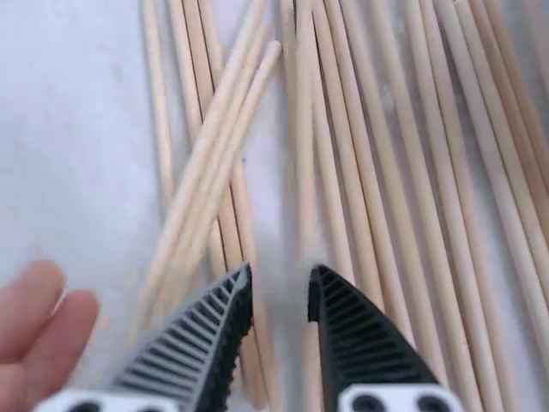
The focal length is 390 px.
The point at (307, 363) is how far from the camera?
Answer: The scene depth at the point at (307, 363) is 13.4 cm.
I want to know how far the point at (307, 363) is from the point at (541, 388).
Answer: Between the point at (307, 363) and the point at (541, 388), the distance is 7.8 cm.
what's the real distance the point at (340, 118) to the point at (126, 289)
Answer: The vector from the point at (340, 118) to the point at (126, 289) has a length of 10.2 cm.
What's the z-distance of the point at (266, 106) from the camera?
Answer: Along the camera's viewing axis, the point at (266, 106) is 15.2 cm out.
